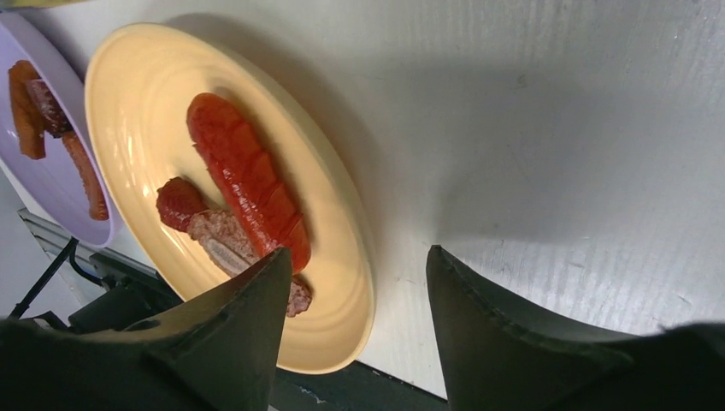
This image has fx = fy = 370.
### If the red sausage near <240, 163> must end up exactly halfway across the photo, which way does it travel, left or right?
right

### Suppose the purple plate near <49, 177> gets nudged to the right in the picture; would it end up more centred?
yes

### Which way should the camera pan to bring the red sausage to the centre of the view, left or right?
left

